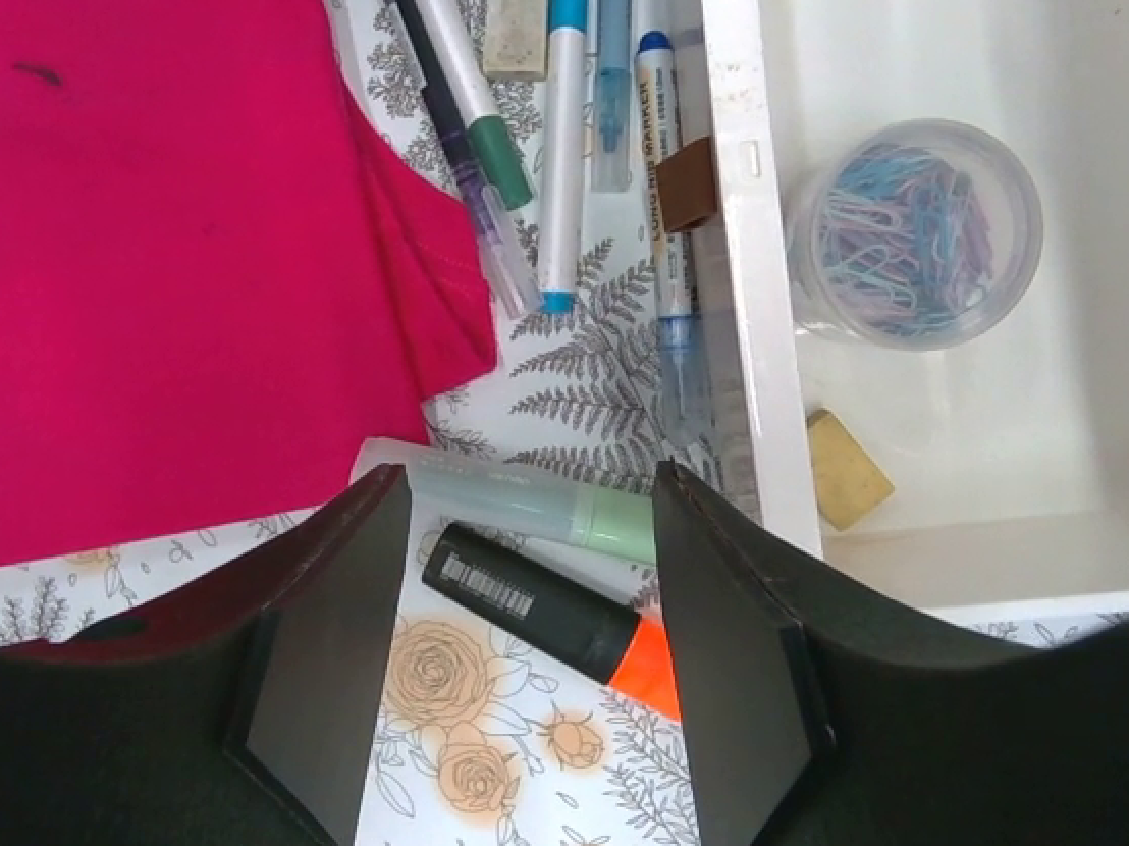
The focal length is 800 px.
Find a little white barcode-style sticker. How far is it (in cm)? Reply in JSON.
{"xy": [506, 596], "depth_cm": 27.1}
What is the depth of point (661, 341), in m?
0.27
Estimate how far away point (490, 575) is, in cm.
27.2
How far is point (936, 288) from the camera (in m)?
0.22
